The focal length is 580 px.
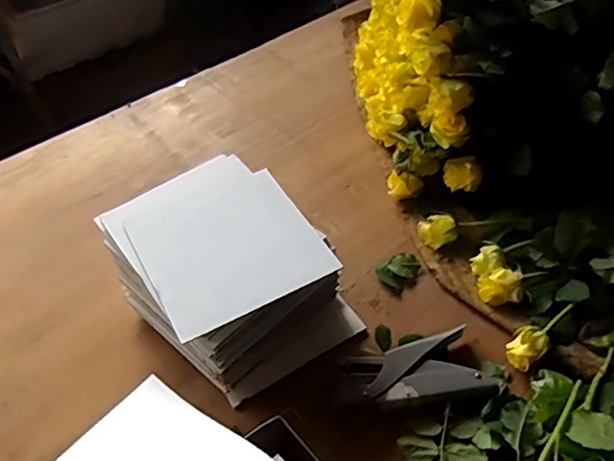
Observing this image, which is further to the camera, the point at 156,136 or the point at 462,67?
the point at 156,136

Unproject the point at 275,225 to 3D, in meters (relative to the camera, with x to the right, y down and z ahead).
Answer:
(-0.031, -0.005, 0.570)

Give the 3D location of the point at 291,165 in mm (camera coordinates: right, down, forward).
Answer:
(-20, -88, 788)

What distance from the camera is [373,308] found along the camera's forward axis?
62.9 centimetres

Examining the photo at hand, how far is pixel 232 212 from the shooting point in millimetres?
584

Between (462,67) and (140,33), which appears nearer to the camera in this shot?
(462,67)

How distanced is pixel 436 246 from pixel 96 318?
1.265ft

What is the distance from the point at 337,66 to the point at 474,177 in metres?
0.369

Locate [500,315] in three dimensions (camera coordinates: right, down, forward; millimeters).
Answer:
(203, 89, 604)

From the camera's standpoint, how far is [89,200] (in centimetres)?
73.3

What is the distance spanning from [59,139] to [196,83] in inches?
8.74

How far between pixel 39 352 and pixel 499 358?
46.7 centimetres

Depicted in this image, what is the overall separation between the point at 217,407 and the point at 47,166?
0.436m

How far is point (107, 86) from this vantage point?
2.163 metres

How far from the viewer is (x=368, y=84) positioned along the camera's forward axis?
835 millimetres

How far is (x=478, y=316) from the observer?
61.1 centimetres

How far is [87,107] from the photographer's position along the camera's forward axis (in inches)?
83.05

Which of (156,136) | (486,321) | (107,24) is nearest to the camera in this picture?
(486,321)

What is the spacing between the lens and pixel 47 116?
187.4 cm

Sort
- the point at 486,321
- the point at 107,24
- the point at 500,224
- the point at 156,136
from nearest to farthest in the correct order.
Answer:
the point at 486,321 < the point at 500,224 < the point at 156,136 < the point at 107,24

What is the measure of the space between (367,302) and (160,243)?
0.758ft

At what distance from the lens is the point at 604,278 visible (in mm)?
583

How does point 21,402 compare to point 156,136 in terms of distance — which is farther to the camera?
point 156,136
